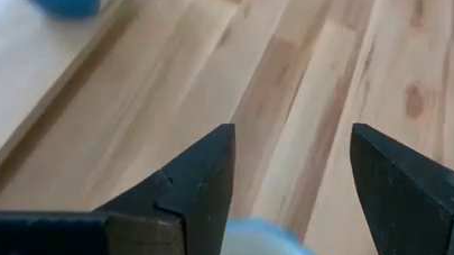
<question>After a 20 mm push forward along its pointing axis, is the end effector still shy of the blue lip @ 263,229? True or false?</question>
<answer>True</answer>
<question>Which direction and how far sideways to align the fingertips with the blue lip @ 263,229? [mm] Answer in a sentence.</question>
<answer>The arm's lateral step to align the jaws with the blue lip @ 263,229 is 11 mm left.</answer>
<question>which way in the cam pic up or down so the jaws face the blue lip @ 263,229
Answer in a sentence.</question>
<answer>Per the wrist feed, pointing the jaws at the blue lip @ 263,229 needs a move down.</answer>
